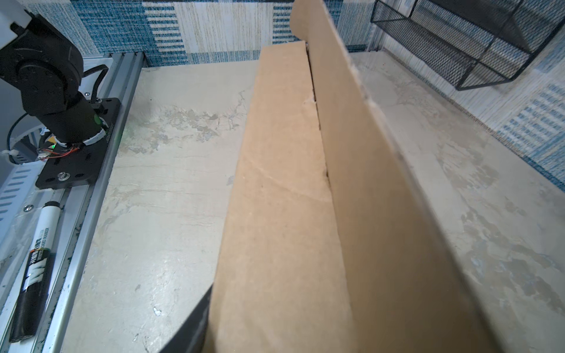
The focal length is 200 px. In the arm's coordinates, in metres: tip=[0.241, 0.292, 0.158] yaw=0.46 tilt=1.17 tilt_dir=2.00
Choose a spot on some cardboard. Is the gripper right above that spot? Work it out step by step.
Cardboard: pixel (348, 318)
Where the gripper would land: (277, 287)
Offset right in the picture ≈ 0.020 m
Offset up in the picture ≈ -0.014 m
Picture right, in the arm's axes = (cos(yaw), sin(yaw)) = (cos(0.46), sin(0.46)) = (0.896, 0.444)
Picture up, in the arm's axes = (-sin(yaw), cos(yaw)) = (-0.444, 0.896)
Move = offset right · picture right + offset up · picture up = 0.020 · (0.896, 0.444) + (-0.014) · (-0.444, 0.896) = (0.024, -0.004) m
New position = tip + move = (0.241, 0.292) + (0.024, -0.004) = (0.265, 0.288) m
Distance to move = √(0.024² + (-0.004)²) = 0.024 m
Lined up (within 0.02 m)? 0.024 ≥ 0.02, so no
